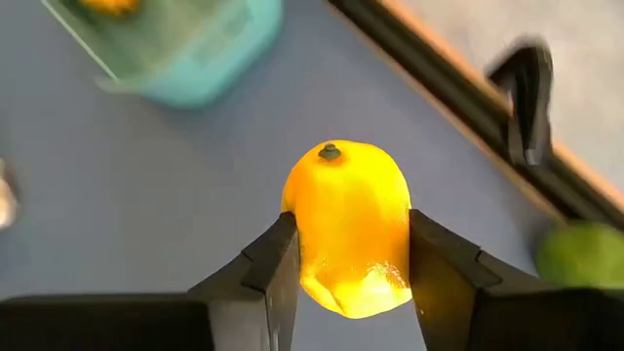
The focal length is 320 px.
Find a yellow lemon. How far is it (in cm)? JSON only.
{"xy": [345, 196], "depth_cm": 8.5}
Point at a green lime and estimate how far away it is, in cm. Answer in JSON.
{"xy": [581, 250], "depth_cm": 18.6}
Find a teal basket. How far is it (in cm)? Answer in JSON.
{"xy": [178, 73], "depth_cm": 18.4}
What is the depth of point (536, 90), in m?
0.191
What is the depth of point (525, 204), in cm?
21.7
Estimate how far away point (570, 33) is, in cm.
23.0
